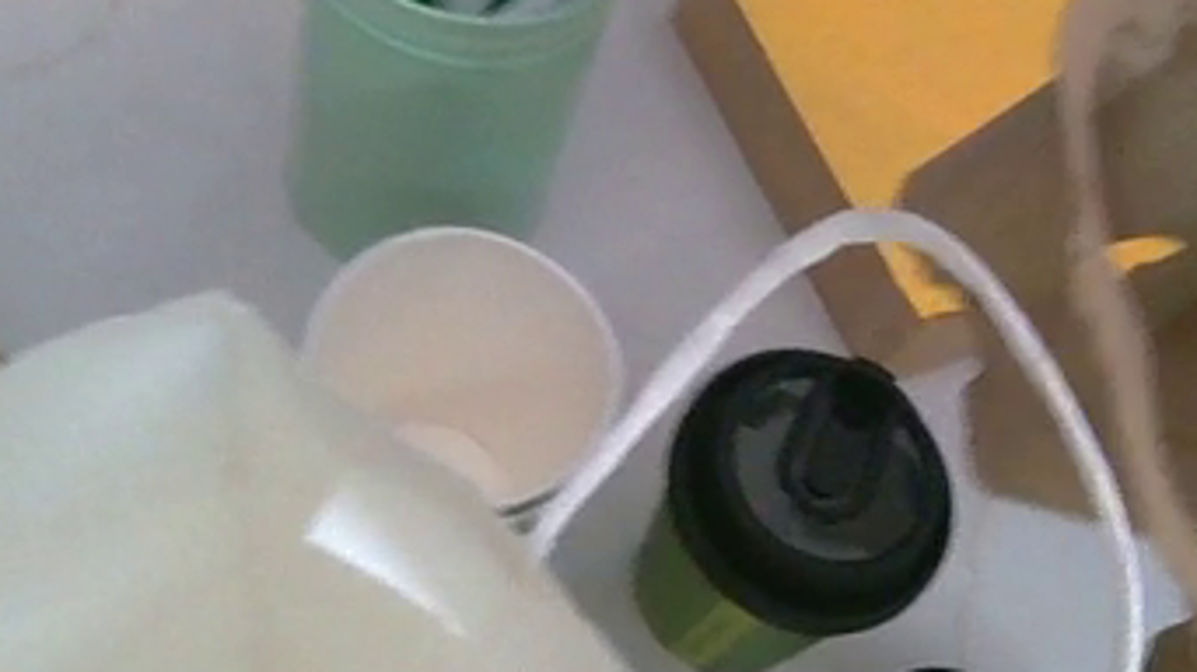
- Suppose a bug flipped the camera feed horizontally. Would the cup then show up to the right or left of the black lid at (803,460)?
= right
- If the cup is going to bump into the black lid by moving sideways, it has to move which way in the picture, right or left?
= right
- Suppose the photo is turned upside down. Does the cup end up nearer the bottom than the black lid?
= yes
